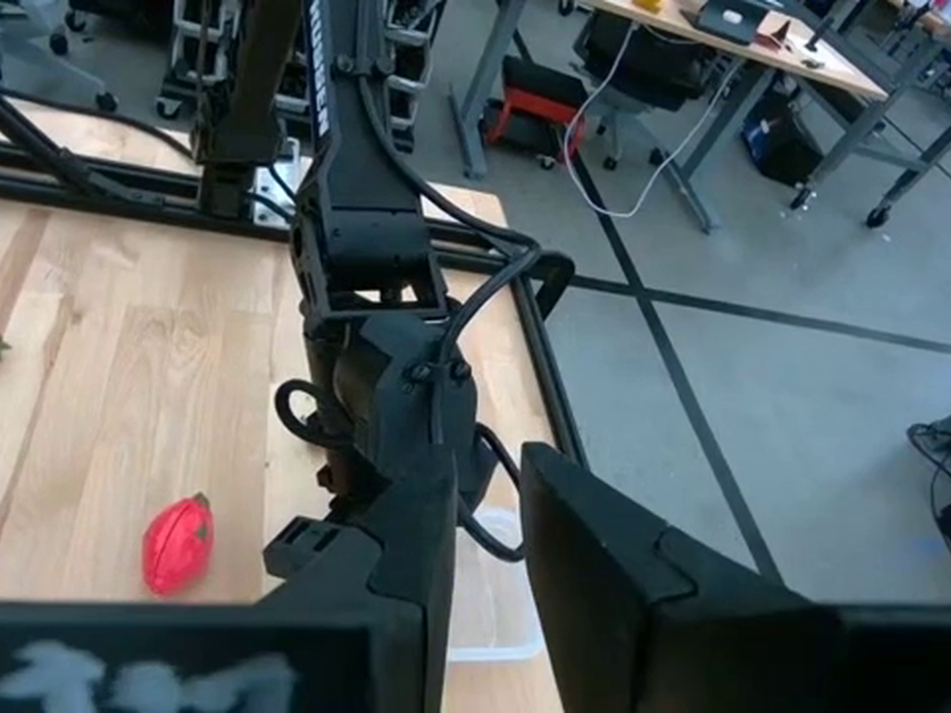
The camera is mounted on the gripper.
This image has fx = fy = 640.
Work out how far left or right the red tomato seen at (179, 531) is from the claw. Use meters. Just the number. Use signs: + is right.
-0.187
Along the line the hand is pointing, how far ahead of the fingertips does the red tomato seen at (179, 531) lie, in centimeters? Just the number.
29.2
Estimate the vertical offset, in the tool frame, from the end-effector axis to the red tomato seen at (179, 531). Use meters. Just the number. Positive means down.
0.222
